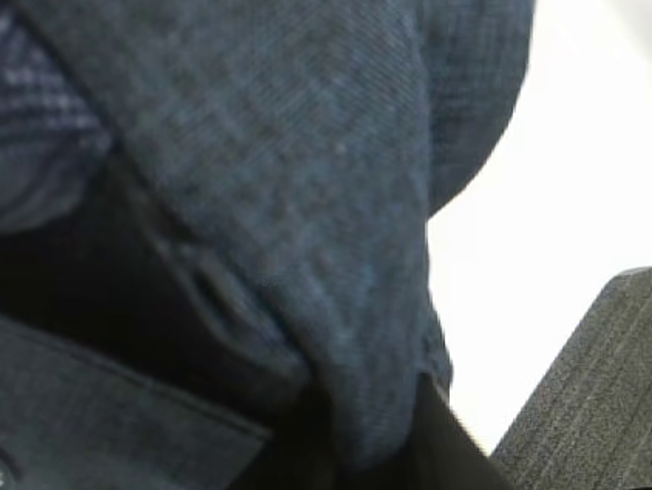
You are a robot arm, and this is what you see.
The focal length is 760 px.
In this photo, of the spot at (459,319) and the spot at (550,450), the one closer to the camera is the spot at (459,319).
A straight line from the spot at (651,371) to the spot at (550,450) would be 28.7 centimetres long.
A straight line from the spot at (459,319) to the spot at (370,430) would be 24.7 centimetres long.
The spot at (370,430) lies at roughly 9.1 centimetres from the camera.
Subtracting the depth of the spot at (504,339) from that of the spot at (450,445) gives -24.5 centimetres.
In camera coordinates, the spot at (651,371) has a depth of 137.6 centimetres.
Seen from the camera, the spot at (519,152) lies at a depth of 38.0 centimetres.
